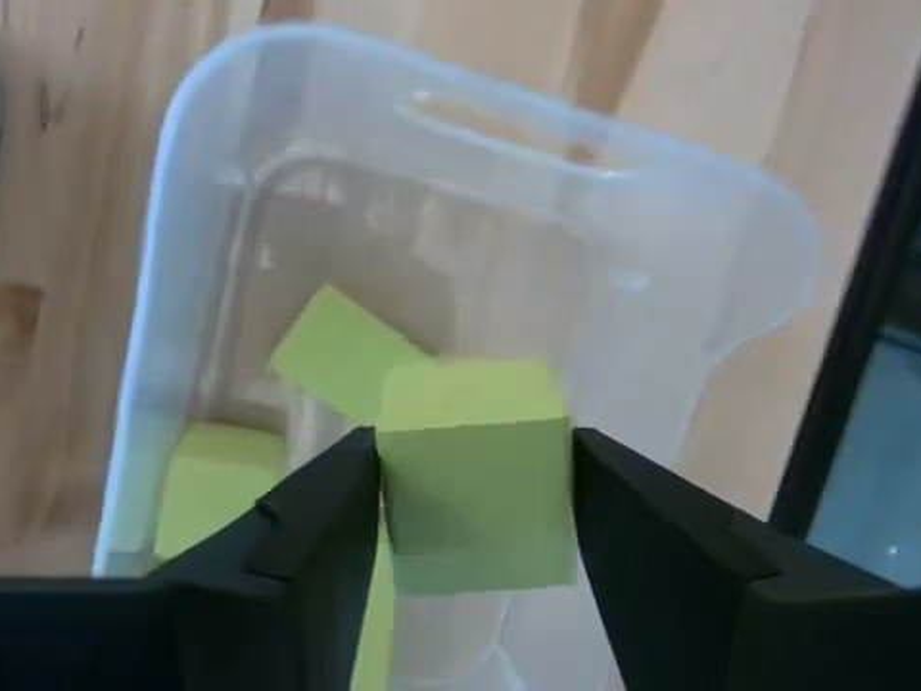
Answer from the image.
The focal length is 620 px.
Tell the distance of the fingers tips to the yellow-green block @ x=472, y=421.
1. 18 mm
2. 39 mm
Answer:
1
